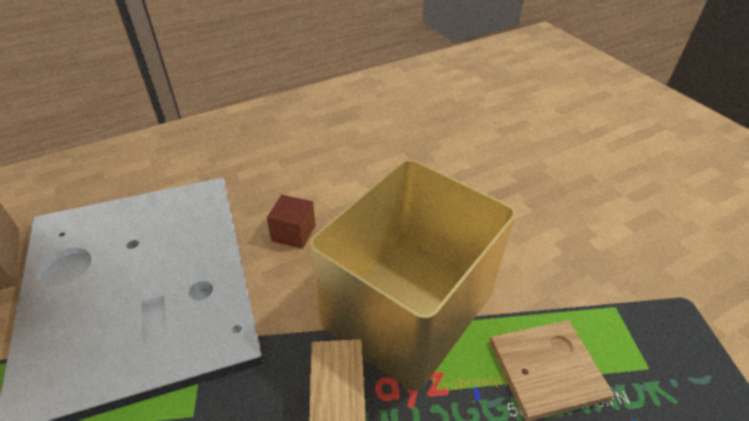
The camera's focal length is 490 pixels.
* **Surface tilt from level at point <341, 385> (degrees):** 0 deg
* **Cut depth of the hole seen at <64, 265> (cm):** 0.8 centimetres
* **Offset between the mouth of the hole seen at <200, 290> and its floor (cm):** 1.1 centimetres
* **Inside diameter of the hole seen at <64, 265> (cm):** 4.1 centimetres
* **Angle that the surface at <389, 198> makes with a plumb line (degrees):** 0 deg
